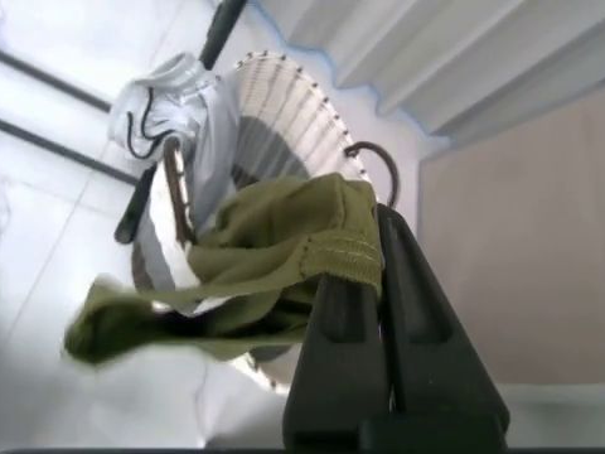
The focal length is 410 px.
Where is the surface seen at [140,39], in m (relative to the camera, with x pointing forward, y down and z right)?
(1.066, -0.478, -0.411)

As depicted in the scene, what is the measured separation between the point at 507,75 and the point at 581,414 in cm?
96.4

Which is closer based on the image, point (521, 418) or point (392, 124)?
point (521, 418)

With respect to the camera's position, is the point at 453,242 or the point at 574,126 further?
the point at 453,242

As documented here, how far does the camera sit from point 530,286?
985 mm

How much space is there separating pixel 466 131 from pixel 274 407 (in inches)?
46.25

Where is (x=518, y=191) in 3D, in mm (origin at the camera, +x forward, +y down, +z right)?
(1112, -102, 614)

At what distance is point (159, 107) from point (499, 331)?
0.934 metres

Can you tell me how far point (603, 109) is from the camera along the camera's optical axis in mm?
993

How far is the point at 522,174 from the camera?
1.125 meters

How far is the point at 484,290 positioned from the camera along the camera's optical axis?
3.555 ft

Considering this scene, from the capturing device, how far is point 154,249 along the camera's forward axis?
65.6cm

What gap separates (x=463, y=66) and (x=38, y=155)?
117.2 cm

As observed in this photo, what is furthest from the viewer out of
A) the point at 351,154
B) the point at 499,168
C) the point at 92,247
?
the point at 499,168

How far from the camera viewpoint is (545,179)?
105.9 centimetres

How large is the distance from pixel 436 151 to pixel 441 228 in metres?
0.392

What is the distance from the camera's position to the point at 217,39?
59.6 cm

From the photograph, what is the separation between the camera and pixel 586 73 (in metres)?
1.105

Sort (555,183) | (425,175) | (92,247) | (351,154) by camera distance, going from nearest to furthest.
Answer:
(351,154)
(92,247)
(555,183)
(425,175)

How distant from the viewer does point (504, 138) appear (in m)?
1.223

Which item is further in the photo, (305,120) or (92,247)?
(92,247)

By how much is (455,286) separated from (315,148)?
0.665 meters

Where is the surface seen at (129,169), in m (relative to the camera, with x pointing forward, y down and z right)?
(0.954, -0.130, -0.391)
